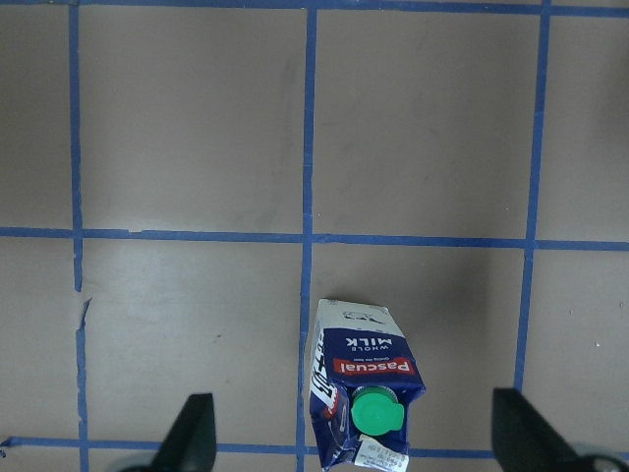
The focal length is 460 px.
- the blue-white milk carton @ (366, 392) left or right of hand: right
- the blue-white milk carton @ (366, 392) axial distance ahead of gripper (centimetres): 14
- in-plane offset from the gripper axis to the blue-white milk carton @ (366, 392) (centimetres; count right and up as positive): 2, -6
